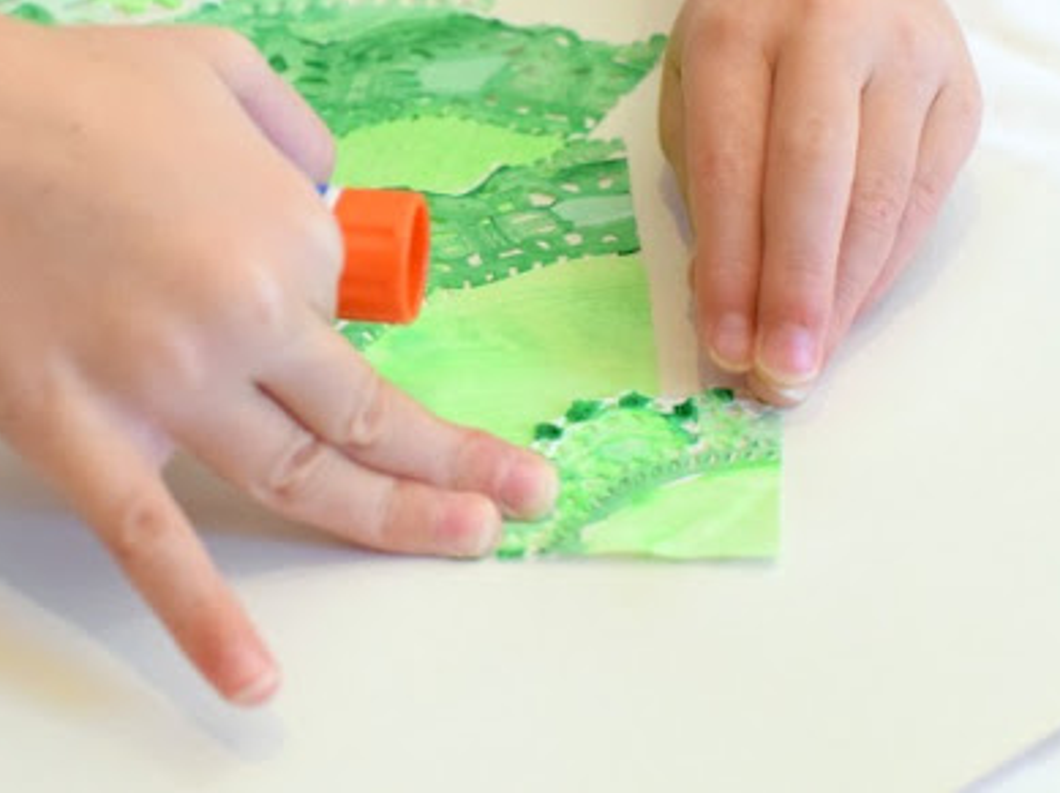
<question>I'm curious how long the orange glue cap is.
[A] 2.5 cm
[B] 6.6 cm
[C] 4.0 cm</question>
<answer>A</answer>
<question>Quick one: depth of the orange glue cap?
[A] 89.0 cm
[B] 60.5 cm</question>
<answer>B</answer>
